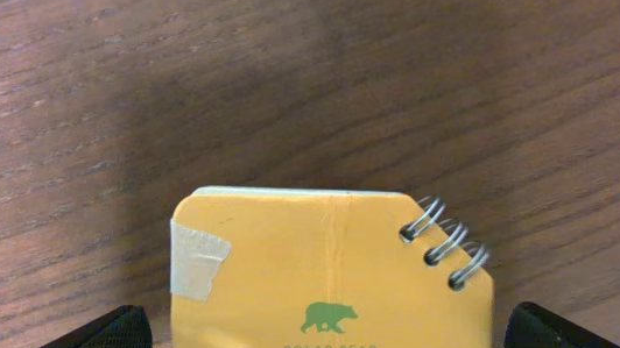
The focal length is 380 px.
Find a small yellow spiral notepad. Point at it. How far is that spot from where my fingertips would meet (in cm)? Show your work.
Where the fingertips would meet: at (324, 335), depth ≈ 9.5 cm
Small yellow spiral notepad: at (322, 320), depth ≈ 9.2 cm
Forward = object depth - fingertip depth = 9.2 - 9.5 = -0.3 cm
Right of the fingertips ≈ -0.1 cm
Down from the fingertips ≈ -0.4 cm
Straight-line distance = sqrt(forward^2 + right^2 + down^2) = sqrt((-0.3)^2 + (-0.1)^2 + (-0.4)^2) = 0.5 cm
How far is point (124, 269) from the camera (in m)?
0.108
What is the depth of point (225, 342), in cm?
9.2
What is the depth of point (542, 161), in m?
0.111
